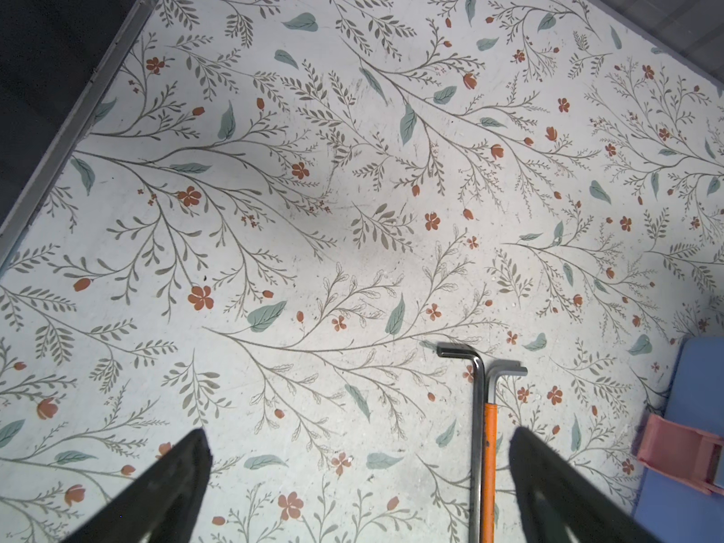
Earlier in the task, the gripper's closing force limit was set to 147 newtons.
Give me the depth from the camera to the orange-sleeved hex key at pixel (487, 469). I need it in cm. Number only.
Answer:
26.5
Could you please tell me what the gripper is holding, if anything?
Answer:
It appears to hold nothing.
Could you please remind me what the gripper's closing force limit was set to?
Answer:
147 newtons
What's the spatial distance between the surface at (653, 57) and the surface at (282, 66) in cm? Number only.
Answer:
46.1
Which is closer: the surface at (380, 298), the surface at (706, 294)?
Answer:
surface at (380, 298)
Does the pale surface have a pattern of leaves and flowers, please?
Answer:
Yes, it does.
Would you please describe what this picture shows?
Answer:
Two L-shaped hex keys, one bare metal and one with an orange sleeve, lie side by side on a pale floral surface, with blurred dark gripper fingers at the bottom and a blue and pink object at the right edge.
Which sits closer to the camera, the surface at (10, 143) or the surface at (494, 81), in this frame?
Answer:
surface at (10, 143)
